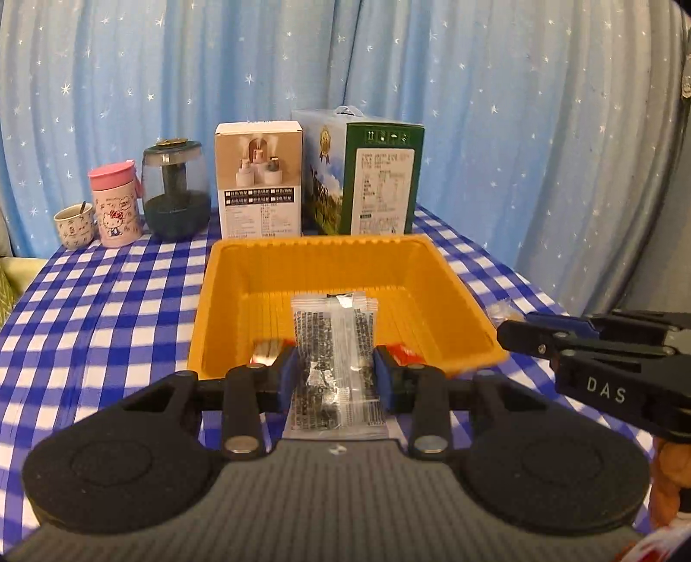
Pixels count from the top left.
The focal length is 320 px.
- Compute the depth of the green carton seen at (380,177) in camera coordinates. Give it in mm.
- 443 millimeters
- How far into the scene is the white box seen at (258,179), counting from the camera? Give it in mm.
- 470 millimeters
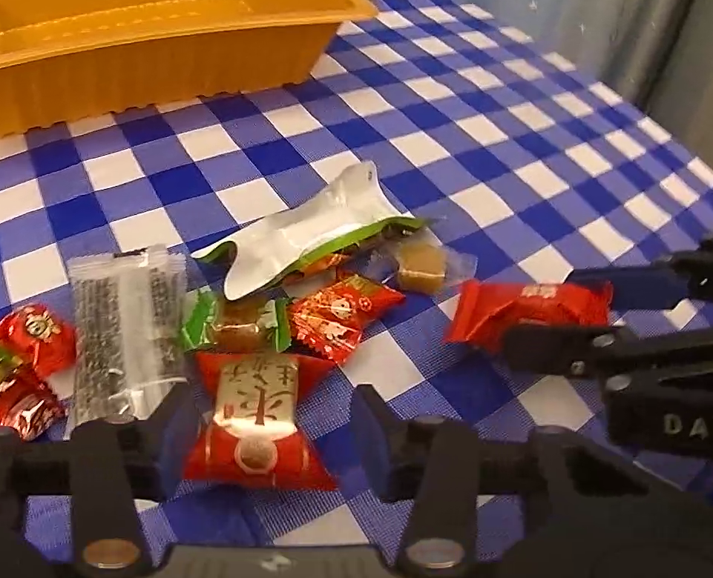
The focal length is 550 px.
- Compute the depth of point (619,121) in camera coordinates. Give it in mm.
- 398 millimeters
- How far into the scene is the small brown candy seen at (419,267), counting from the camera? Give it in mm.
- 245 millimeters
